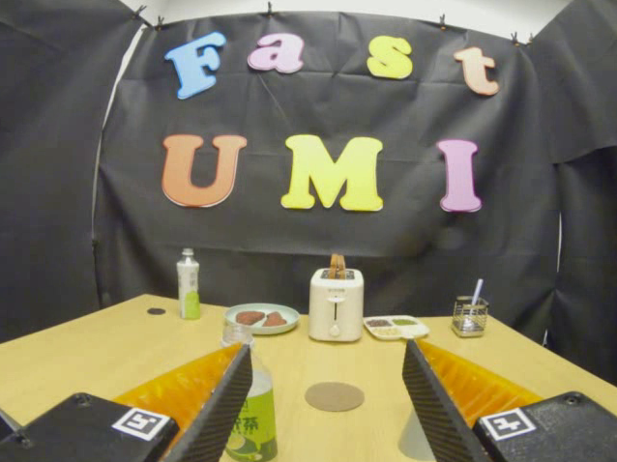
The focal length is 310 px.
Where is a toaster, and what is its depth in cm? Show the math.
Pixel: (335, 312)
Edge pixels: (309, 305), (363, 305)
Span in pixels = 363 − 309 = 54 px
Real span ≈ 11.8 cm
Distance = focal length × real span ÷ span in pixels = 310 × 11.8 ÷ 54 = 67.7 cm
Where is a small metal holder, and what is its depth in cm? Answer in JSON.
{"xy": [467, 310], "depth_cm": 69.4}
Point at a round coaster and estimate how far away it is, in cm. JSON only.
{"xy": [330, 394], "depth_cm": 41.4}
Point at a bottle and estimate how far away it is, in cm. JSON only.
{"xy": [189, 267], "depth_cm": 70.9}
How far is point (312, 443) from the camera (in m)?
0.288
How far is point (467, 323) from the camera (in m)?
0.678
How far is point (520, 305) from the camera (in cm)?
95.0
